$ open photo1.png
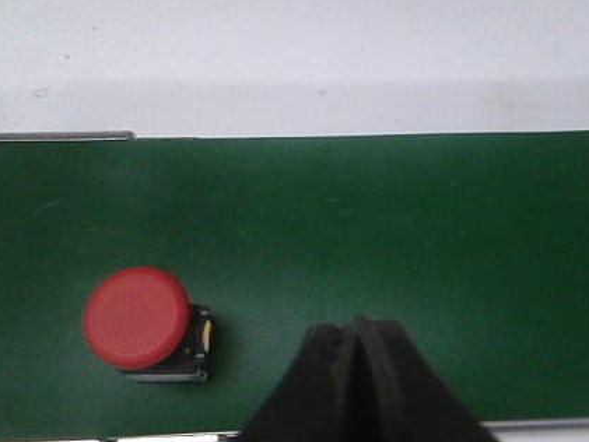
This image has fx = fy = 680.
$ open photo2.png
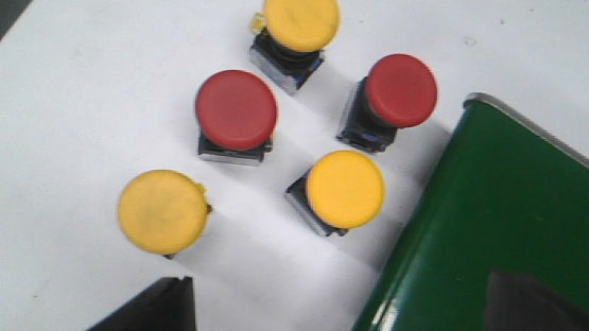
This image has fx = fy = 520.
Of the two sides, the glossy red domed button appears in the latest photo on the right.
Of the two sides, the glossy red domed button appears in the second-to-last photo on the left.
